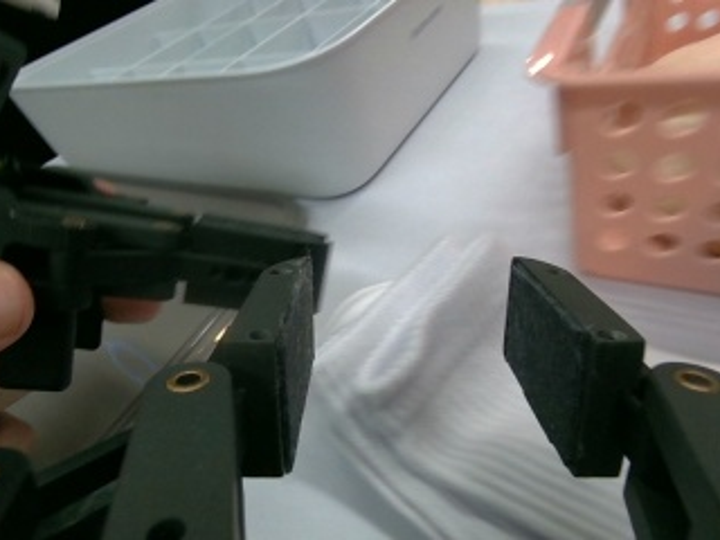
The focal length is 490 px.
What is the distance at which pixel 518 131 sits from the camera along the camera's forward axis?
0.276m

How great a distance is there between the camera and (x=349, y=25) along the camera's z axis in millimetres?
355

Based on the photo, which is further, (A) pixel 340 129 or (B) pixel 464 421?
(A) pixel 340 129

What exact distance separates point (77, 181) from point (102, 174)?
0.778ft

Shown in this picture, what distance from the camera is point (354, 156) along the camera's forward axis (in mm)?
257

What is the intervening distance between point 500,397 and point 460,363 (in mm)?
20

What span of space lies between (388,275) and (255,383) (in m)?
0.148

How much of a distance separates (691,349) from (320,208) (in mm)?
184

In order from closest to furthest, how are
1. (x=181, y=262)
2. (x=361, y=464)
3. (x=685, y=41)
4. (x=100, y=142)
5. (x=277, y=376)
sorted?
(x=277, y=376)
(x=181, y=262)
(x=361, y=464)
(x=685, y=41)
(x=100, y=142)

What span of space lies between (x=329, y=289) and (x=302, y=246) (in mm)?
79

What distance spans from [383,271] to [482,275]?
0.045m

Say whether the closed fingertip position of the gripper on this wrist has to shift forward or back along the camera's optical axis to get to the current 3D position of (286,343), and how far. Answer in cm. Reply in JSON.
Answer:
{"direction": "back", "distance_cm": 3.3}

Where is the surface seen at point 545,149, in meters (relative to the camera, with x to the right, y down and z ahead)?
(0.099, -0.064, 0.257)

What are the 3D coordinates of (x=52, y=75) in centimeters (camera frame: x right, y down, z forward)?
(-24.7, -15.7, 39.6)

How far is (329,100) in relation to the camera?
23.3 cm

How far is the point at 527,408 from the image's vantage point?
0.154 metres

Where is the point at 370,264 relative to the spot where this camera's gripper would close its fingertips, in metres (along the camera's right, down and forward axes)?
(-0.007, -0.011, 0.113)

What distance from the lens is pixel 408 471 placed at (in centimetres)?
14.9

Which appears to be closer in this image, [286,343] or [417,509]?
[286,343]

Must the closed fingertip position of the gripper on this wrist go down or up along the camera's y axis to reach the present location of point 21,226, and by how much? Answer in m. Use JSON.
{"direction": "up", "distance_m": 0.019}

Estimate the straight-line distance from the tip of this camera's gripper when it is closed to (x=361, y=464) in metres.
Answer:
0.070

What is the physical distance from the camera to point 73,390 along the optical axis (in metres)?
0.215

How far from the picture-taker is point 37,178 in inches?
6.39

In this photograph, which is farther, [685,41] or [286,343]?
[685,41]

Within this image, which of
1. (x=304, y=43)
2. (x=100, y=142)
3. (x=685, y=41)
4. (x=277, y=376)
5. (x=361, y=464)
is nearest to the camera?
(x=277, y=376)

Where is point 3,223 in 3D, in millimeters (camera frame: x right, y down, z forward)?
(-84, -11, 116)

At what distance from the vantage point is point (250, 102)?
0.241m
